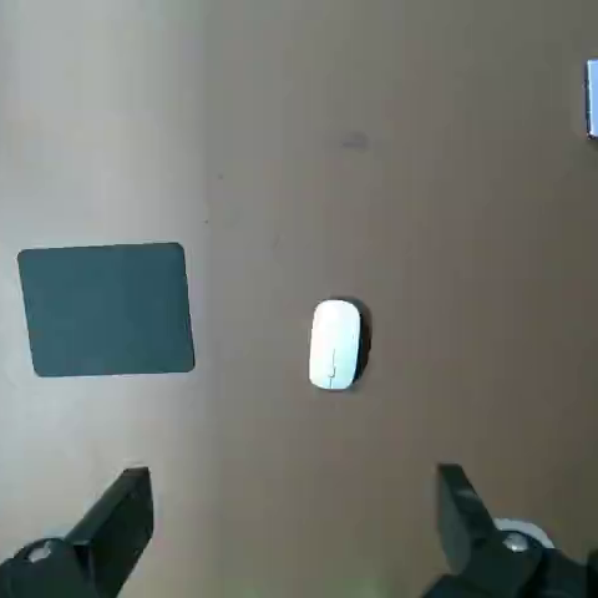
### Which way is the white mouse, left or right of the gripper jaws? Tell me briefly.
I'm going with right.

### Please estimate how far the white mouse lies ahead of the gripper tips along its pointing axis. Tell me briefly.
422mm forward.

